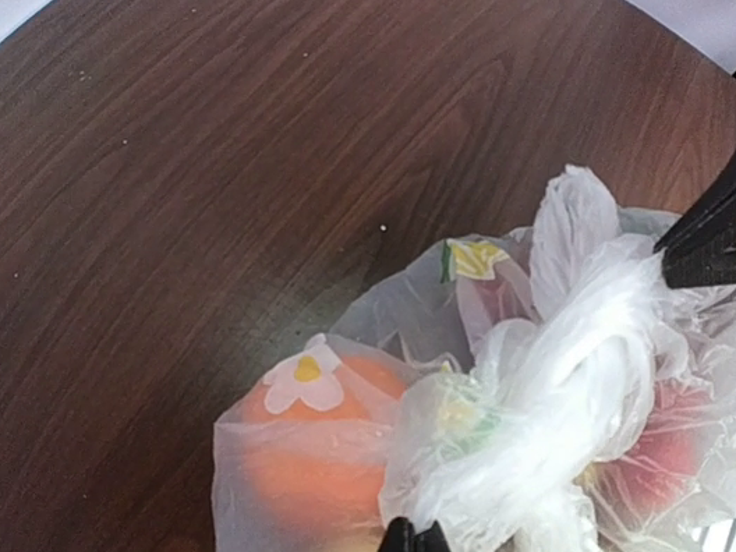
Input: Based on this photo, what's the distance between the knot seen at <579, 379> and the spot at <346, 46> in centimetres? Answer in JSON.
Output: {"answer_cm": 31.9}
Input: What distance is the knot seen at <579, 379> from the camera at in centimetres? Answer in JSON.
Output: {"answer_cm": 11.6}
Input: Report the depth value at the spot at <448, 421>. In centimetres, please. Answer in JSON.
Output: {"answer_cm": 10.5}
